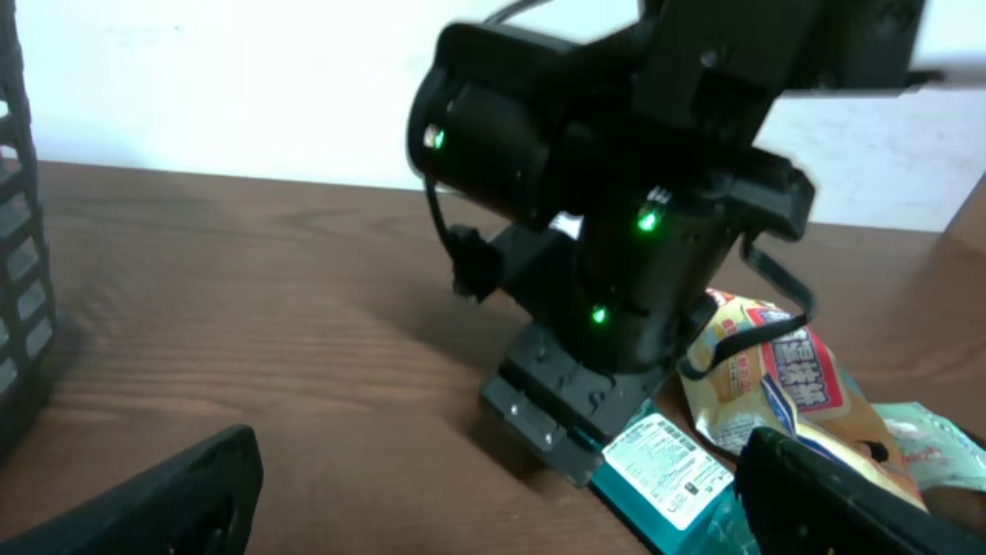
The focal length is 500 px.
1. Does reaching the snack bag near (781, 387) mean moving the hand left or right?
right
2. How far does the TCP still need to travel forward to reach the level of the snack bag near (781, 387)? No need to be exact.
19 cm
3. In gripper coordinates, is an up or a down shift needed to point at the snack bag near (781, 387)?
down
